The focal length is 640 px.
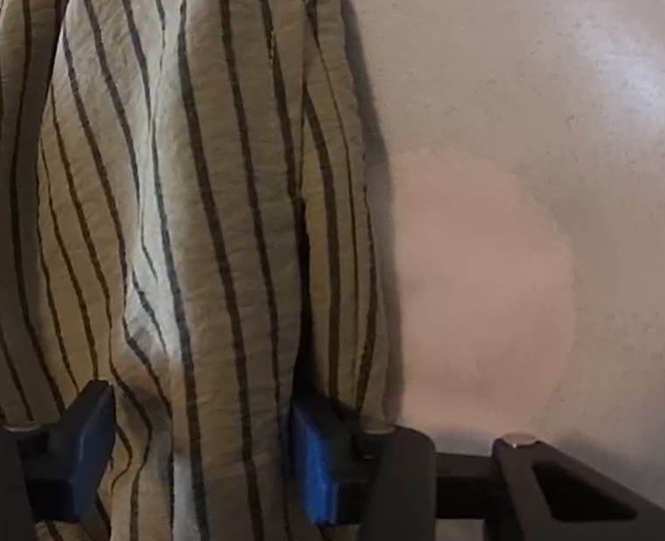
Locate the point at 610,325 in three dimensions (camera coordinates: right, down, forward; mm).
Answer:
(59, 12, 129)

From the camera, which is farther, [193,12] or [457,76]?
[457,76]

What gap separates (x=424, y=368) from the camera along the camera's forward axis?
14.5cm

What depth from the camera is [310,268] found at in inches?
5.03

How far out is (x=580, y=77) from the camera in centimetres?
13.6

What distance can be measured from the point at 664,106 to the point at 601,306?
4.5 cm

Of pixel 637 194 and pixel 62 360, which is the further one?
pixel 62 360

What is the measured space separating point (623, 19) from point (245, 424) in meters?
0.119

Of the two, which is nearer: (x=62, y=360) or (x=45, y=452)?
(x=45, y=452)

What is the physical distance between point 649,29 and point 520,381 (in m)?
0.083

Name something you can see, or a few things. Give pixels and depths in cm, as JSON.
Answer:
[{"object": "striped garment", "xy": [122, 144], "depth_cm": 14.0}]

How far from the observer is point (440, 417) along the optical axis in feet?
0.469

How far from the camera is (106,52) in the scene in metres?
0.141

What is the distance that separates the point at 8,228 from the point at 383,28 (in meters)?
0.111

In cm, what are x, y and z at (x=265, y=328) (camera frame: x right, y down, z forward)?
(-1.2, 1.1, 12.0)

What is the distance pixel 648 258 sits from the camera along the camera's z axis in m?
0.127

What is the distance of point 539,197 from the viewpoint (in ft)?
0.453

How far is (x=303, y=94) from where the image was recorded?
0.130 m
